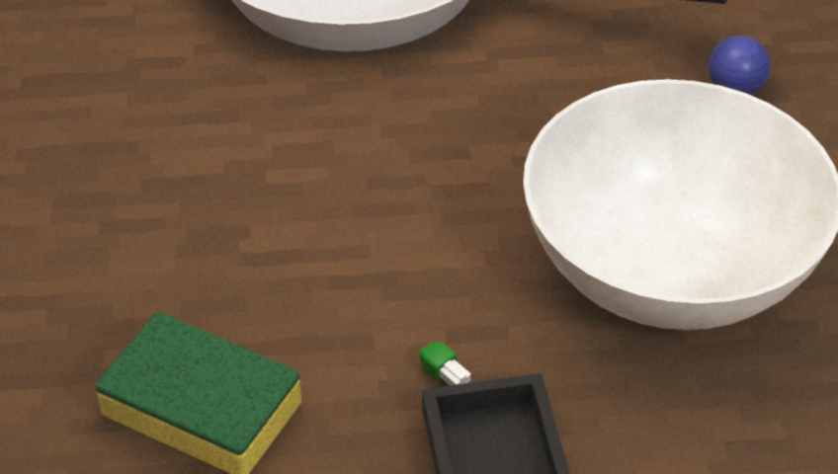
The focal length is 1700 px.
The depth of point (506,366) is 103.3 centimetres.
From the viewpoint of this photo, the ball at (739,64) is 117.1 centimetres away.
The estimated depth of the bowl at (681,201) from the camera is 111.9 centimetres.
